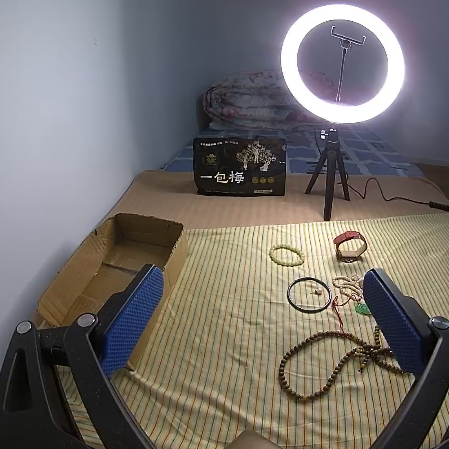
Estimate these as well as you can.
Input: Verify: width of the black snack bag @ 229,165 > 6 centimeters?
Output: Yes
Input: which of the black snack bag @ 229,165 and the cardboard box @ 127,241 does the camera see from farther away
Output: The black snack bag
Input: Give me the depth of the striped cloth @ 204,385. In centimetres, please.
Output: 23.6 centimeters
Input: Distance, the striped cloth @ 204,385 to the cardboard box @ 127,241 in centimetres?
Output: 32.0 centimeters
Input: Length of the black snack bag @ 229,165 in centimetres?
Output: 23.2 centimeters
